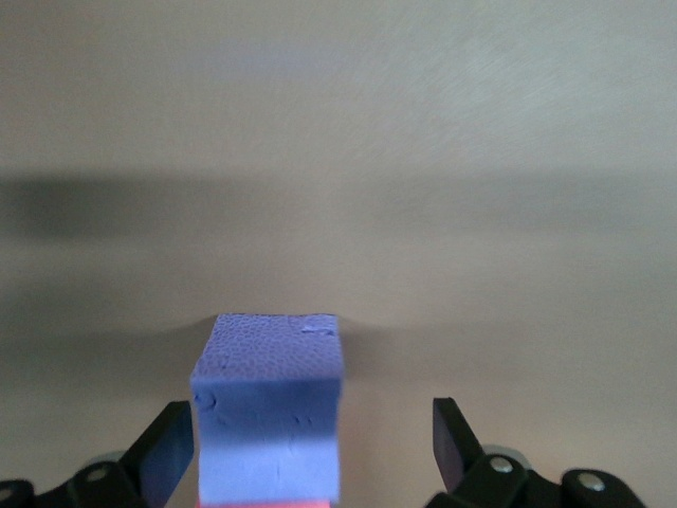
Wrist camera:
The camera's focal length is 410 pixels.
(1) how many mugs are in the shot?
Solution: none
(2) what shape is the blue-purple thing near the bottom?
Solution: boxy, like a rectangular block
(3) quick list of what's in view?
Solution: blue-purple foam block, something pink under it, two black gripper fingers, plain pale surface
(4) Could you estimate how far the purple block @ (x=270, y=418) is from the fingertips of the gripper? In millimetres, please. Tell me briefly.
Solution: approx 19 mm
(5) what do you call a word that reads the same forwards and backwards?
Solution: It's called a palindrome.
